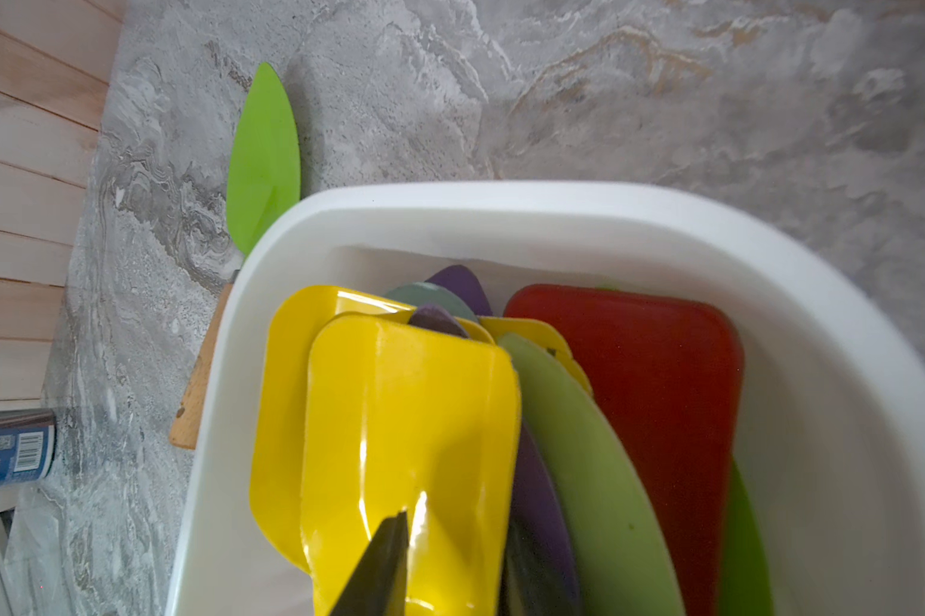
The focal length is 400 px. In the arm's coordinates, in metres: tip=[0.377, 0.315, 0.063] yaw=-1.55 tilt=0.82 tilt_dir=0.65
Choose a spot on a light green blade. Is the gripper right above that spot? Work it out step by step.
Light green blade: pixel (263, 188)
Where the gripper would land: (459, 538)
Gap right in the picture ~ -0.157 m
Gap up in the picture ~ 0.136 m
Picture right, in the arm's axes = (cos(yaw), sin(yaw)) = (cos(-1.55), sin(-1.55)) = (0.021, -1.000)
Picture up, in the arm's axes = (-sin(yaw), cos(yaw)) = (1.000, 0.021)
Move = gap right * picture right + gap up * picture up = -0.157 * (0.021, -1.000) + 0.136 * (1.000, 0.021) = (0.133, 0.160) m
New position = tip + move = (0.377, 0.315) + (0.133, 0.160) = (0.510, 0.475) m
Distance to move = sqrt(0.133**2 + 0.160**2) = 0.208 m
Lined up (within 0.02 m)? 0.208 >= 0.02, so no
